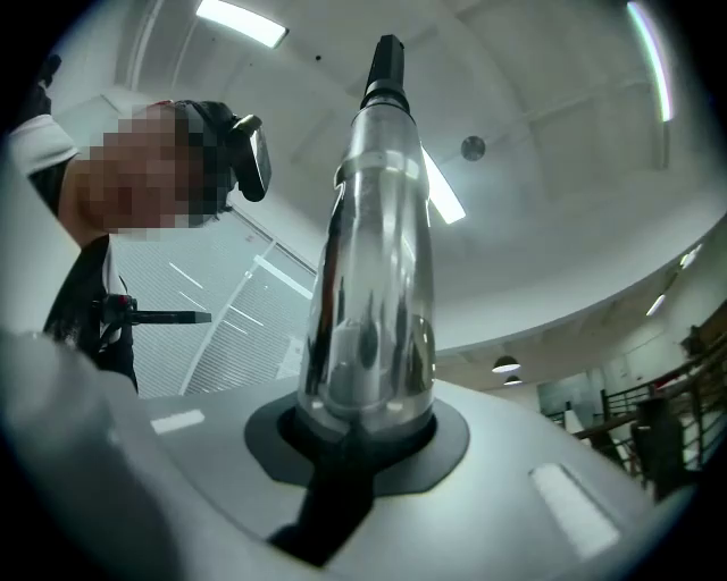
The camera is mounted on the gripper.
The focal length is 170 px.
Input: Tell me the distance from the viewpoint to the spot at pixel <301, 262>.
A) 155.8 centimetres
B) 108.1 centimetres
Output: B)
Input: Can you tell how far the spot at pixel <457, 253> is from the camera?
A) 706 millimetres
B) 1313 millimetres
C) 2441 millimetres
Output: C)
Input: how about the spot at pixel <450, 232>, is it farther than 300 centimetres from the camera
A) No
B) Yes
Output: A)
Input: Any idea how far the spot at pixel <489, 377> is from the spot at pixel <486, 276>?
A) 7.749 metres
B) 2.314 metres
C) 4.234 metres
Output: B)
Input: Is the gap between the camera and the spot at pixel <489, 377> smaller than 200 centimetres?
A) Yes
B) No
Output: B)
